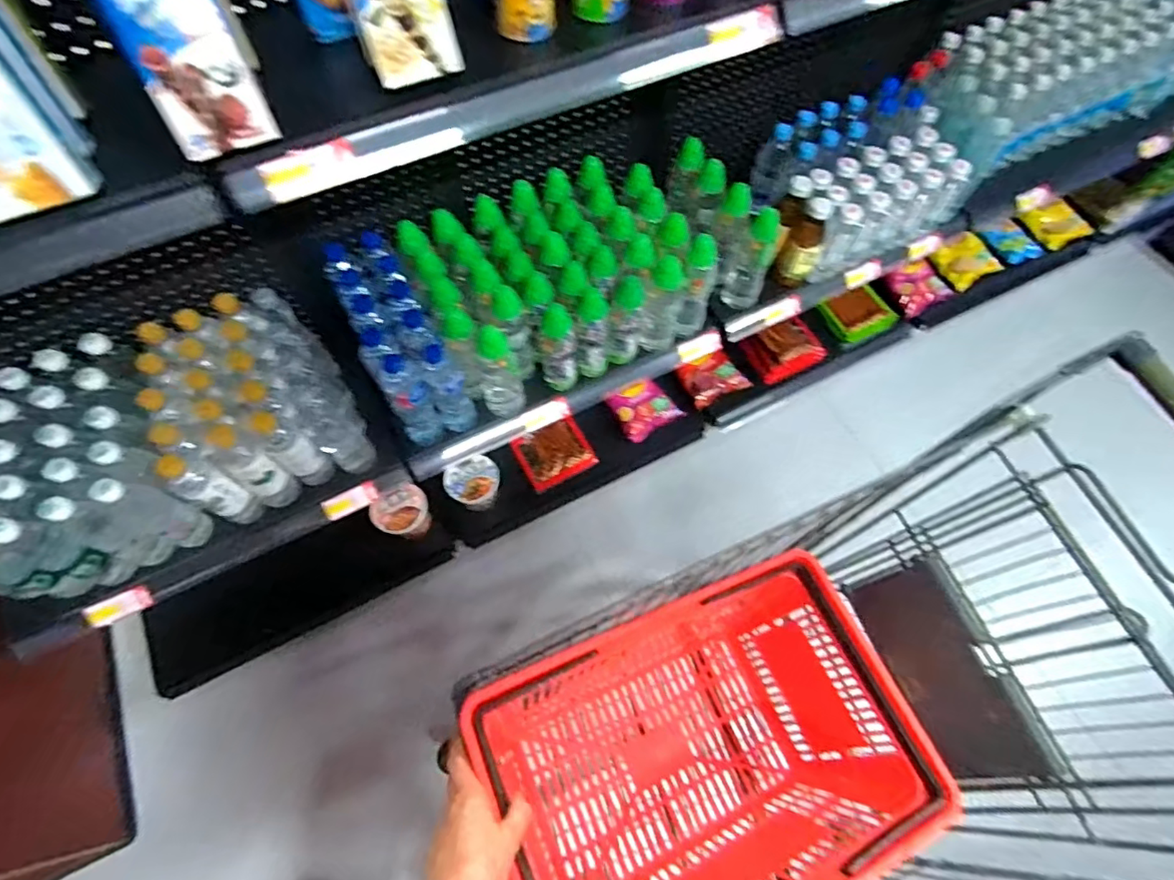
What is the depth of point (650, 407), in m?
1.459
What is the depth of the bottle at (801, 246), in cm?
119.4
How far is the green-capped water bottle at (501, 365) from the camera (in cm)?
106.3
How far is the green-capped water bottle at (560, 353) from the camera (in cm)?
108.2
